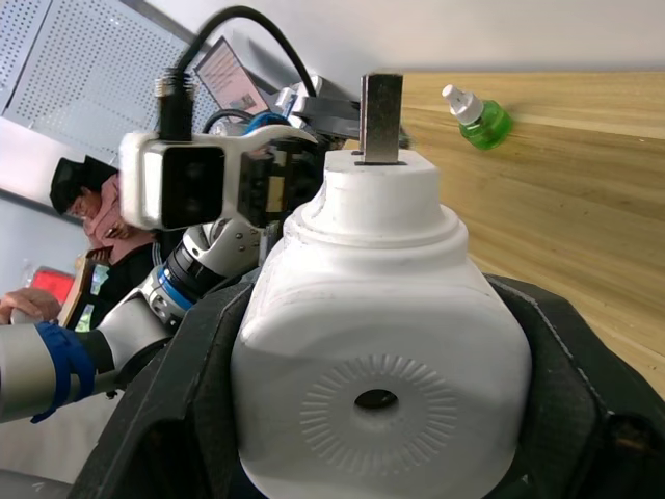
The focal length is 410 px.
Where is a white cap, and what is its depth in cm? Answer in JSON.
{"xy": [464, 104], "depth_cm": 40.4}
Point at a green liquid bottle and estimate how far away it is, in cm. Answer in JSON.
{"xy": [485, 125], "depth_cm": 41.4}
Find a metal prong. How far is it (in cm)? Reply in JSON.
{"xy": [381, 88], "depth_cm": 7.5}
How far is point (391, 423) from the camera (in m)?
0.08
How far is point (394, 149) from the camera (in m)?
0.08
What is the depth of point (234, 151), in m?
0.21
